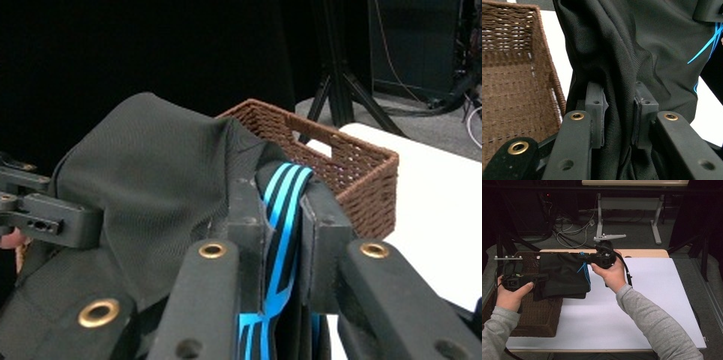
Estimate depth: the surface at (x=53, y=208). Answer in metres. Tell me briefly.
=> It's 0.170 m away.
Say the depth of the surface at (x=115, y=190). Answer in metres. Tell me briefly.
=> It's 0.175 m away.
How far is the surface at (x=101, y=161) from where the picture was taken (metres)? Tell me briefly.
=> Roughly 0.179 m from the viewpoint.
